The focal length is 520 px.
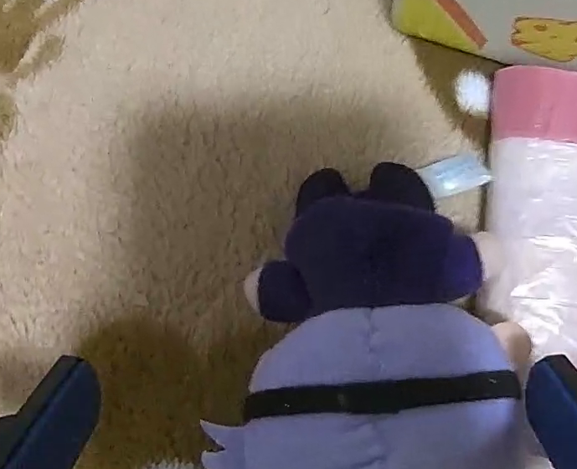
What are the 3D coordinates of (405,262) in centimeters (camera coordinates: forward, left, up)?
(12.2, -2.8, -0.7)

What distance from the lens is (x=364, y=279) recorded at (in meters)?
0.122

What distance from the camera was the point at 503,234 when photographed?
5.59 inches

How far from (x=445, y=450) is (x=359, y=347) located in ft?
0.095

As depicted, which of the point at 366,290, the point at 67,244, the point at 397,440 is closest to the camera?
the point at 397,440

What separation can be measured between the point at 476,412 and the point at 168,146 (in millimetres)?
118

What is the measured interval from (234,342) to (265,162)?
0.055m

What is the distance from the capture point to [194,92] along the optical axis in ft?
0.536

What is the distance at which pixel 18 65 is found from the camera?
0.572ft

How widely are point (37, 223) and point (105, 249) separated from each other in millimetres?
27

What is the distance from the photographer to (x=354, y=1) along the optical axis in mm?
169

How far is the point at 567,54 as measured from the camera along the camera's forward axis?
5.53 inches

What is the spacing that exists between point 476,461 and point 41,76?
180 millimetres

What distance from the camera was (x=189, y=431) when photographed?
0.466 ft

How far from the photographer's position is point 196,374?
0.478 ft

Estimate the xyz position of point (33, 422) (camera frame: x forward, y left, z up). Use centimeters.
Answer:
(8.2, 4.7, -3.5)

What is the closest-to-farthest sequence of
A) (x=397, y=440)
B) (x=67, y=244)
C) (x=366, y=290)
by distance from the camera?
(x=397, y=440) < (x=366, y=290) < (x=67, y=244)

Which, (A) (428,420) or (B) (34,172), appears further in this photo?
(B) (34,172)

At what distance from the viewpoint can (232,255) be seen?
0.153 m

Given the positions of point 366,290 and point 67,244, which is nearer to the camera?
point 366,290

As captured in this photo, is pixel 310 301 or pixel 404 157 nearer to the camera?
pixel 310 301

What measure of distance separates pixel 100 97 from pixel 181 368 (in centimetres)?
9.3

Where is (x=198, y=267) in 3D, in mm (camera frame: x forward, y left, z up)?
(152, 27, -10)
